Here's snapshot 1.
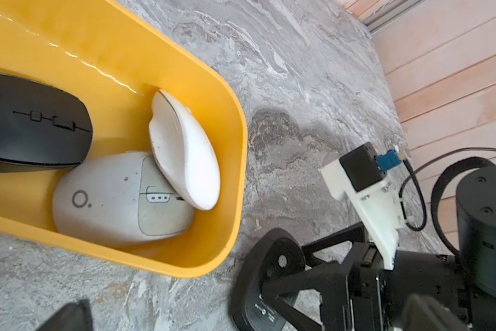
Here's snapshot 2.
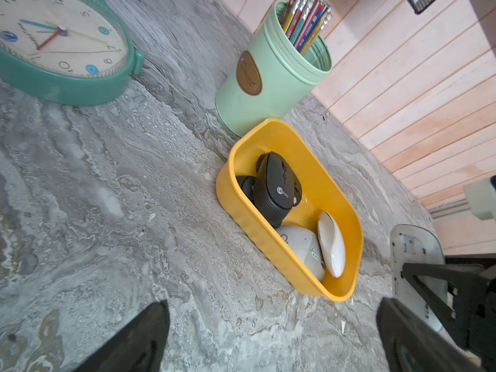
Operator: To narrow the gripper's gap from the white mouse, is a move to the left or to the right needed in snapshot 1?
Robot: Left
